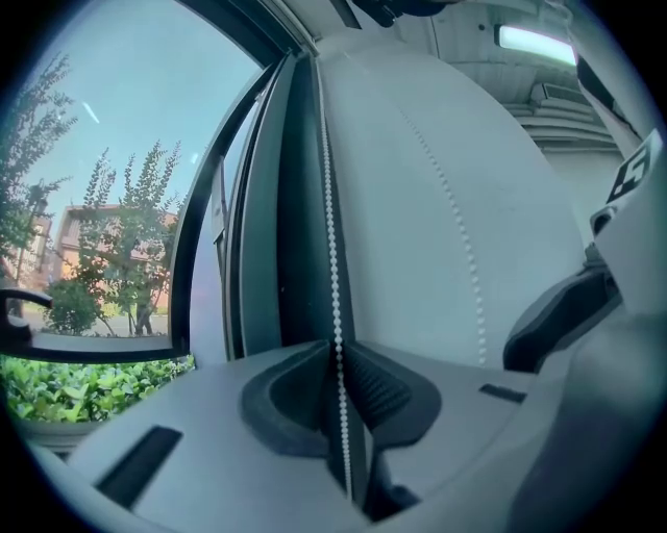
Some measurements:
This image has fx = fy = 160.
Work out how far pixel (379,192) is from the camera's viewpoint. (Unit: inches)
Somewhere near 5.7 in.
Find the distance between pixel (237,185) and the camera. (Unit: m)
0.112 m or so.
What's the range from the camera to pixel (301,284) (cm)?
The camera is 12.5 cm from pixel (301,284).
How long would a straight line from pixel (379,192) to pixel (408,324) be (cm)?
That's roughly 12.5 cm.
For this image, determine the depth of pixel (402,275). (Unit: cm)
The camera is 12.5 cm from pixel (402,275).
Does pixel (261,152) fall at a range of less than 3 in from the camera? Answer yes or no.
No.
